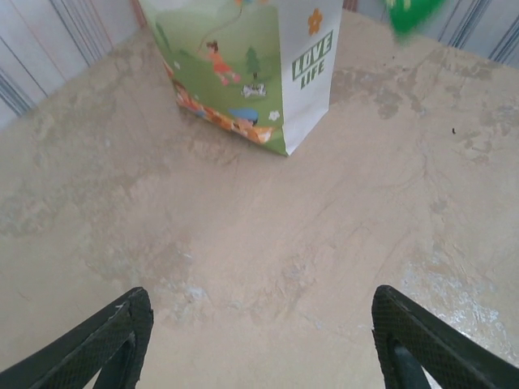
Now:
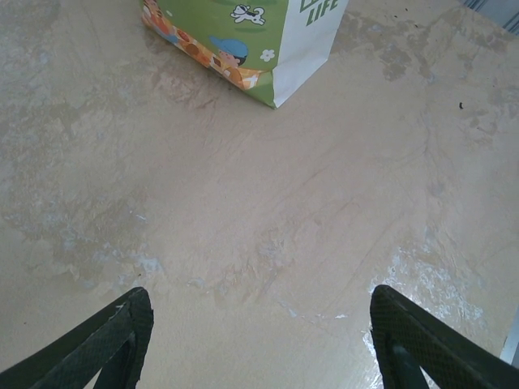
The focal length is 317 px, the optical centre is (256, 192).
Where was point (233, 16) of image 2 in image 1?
[243, 93]
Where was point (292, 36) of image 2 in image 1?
[290, 101]
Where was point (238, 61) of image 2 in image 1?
[251, 123]
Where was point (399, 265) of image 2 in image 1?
[411, 277]
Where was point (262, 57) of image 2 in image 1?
[270, 117]
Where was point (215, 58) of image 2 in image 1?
[234, 123]
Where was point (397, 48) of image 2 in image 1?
[389, 90]
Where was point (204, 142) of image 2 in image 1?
[232, 190]
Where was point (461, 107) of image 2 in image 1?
[453, 132]
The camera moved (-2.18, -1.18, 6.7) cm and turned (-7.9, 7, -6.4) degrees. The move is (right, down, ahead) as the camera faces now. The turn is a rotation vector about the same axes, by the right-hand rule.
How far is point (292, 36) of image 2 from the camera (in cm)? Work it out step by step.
Match in image 1: (290, 101)
Lens distortion: small
Corrected for the turn = (290, 101) rotated by (7.9, -7, 6.4) degrees = (265, 55)
Shift in x = 265 - 292 = -27 px
Pixels from centre = 265 - 256 = 9 px
Depth = (focal length × move right - pixels from centre × move ahead) / shift = (317 × (-2.18) - 9 × 6.7) / (-27) = (-691.06 - 60.3) / (-27) = -751.36 / (-27) = 27.8 cm
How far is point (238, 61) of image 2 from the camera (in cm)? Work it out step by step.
Match in image 1: (251, 123)
Lens distortion: small
Corrected for the turn = (251, 123) rotated by (7.9, -7, 6.4) degrees = (222, 72)
Shift in x = 222 - 238 = -16 px
Pixels from centre = 222 - 256 = -34 px
Depth = (focal length × move right - pixels from centre × move ahead) / shift = (317 × (-2.18) - (-34) × 6.7) / (-16) = (-691.06 - (-227.8)) / (-16) = -463.26 / (-16) = 29.0 cm
